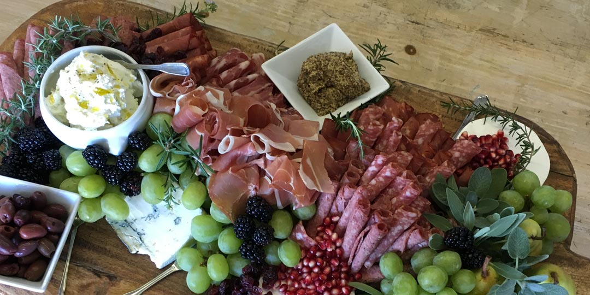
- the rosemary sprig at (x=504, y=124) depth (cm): 62
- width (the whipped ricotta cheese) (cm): 7
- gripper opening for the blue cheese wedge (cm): 7
